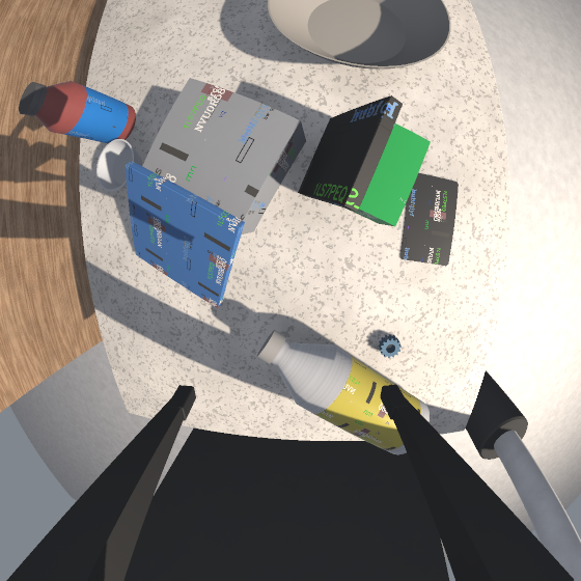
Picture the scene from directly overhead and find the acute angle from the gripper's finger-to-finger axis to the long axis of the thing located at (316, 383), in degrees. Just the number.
34
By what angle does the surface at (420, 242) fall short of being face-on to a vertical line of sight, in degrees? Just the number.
0
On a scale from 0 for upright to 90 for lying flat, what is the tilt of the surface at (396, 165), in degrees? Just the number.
90
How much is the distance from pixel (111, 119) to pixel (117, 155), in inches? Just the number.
2.0
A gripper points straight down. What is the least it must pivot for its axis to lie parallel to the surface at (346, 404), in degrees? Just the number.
76
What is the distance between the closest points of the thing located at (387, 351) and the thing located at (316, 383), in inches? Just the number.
0.7
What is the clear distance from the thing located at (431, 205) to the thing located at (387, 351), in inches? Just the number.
3.1
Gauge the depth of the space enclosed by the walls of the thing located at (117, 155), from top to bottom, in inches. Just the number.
0.8
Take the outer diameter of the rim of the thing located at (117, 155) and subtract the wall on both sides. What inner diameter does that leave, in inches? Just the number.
2.2
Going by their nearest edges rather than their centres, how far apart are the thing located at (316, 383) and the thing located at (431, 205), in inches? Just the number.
4.1
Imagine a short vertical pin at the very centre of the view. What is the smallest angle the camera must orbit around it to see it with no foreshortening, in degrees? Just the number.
73
